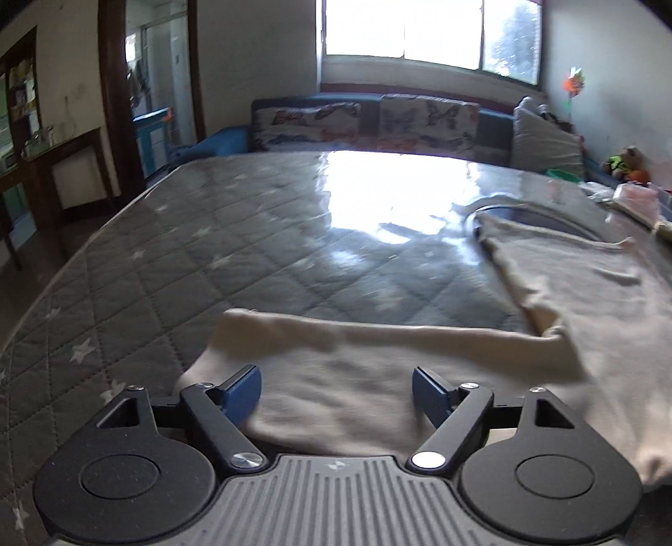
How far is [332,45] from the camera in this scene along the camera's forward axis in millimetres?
2036

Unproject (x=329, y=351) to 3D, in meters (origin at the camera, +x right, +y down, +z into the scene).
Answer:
(-0.005, 0.034, 0.186)

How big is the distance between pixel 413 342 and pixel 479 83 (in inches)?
112.83

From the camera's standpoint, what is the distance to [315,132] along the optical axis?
161.2 centimetres

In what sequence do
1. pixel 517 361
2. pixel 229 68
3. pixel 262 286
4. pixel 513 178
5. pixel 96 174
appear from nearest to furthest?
pixel 517 361
pixel 262 286
pixel 513 178
pixel 229 68
pixel 96 174

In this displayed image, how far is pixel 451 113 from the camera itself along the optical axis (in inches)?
61.63

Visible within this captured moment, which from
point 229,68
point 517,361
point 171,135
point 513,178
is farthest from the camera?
point 171,135

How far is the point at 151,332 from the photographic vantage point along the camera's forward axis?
0.659 ft

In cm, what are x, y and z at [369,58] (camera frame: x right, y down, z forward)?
(25.3, -191.5, 199.3)

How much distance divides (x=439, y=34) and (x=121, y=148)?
2858 millimetres

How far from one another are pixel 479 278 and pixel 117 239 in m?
0.41

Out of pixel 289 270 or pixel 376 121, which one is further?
pixel 376 121

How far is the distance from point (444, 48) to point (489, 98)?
0.61 m

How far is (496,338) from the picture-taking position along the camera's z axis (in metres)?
0.18

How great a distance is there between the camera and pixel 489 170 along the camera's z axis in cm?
53.8

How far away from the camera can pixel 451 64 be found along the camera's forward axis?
2.07 meters

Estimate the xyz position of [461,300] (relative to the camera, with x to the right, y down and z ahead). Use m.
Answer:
(0.096, 0.004, 0.231)

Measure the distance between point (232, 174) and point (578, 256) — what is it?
1.719 ft

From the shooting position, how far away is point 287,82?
1.64m

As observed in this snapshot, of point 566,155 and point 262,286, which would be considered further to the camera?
point 566,155

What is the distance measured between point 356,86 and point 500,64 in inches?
60.95

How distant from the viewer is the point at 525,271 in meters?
0.26
